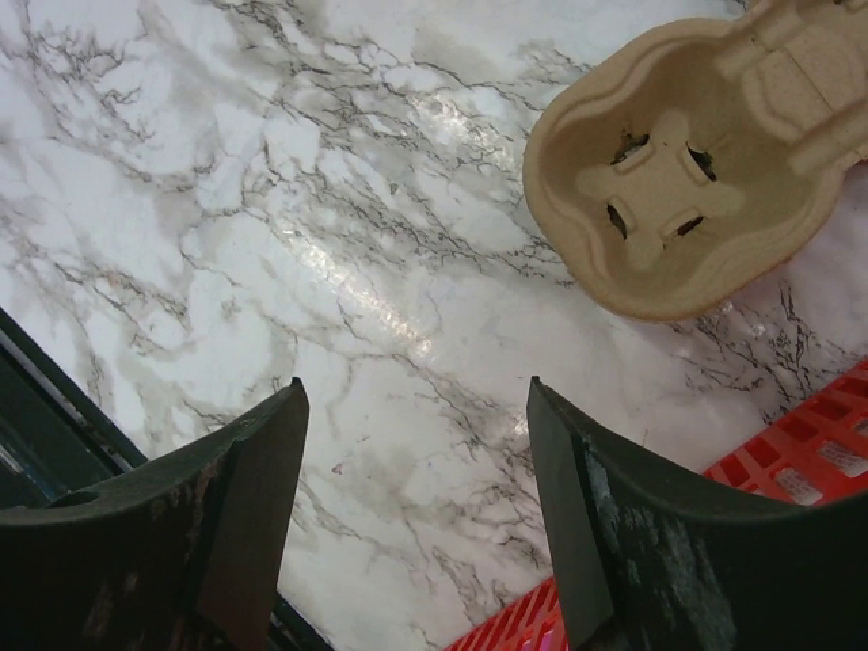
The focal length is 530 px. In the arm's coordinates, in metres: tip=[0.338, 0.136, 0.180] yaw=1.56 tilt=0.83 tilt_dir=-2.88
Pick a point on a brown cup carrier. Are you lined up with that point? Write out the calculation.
Brown cup carrier: pixel (692, 162)
Going straight down, the gripper lands at: (509, 338)
Offset right in the image ≈ 0.090 m
Offset up in the image ≈ 0.086 m
Image right, in the arm's axes = (cos(yaw), sin(yaw)) = (cos(1.56), sin(1.56)) = (0.011, 1.000)
Image up, in the arm's axes = (-sin(yaw), cos(yaw)) = (-1.000, 0.011)
Move = offset right * image right + offset up * image up = 0.090 * (0.011, 1.000) + 0.086 * (-1.000, 0.011) = (-0.085, 0.091) m
Goal = tip + move = (0.338, 0.136) + (-0.085, 0.091) = (0.253, 0.227) m
Distance to move = sqrt((-0.085)^2 + 0.091^2) = 0.125 m
Lined up (within 0.02 m)? 0.125 >= 0.02, so no
